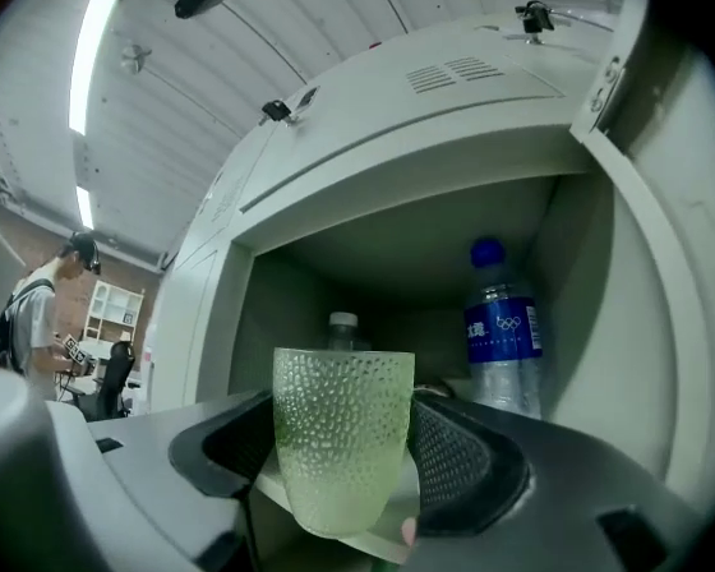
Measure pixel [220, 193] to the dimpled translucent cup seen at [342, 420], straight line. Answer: 38.0cm
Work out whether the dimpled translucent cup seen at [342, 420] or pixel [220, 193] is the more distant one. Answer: pixel [220, 193]
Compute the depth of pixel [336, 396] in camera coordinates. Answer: 7.2cm
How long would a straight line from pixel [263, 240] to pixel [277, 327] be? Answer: 10.7cm
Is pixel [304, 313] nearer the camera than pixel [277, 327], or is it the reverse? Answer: pixel [277, 327]
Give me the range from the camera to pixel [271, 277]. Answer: 21.6cm
